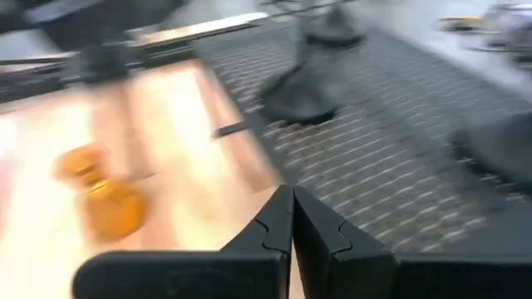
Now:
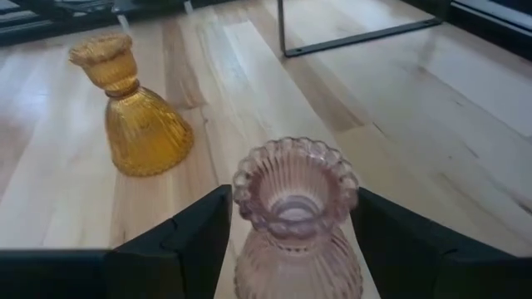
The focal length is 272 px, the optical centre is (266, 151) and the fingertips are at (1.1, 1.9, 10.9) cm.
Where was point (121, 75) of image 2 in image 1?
[92, 168]
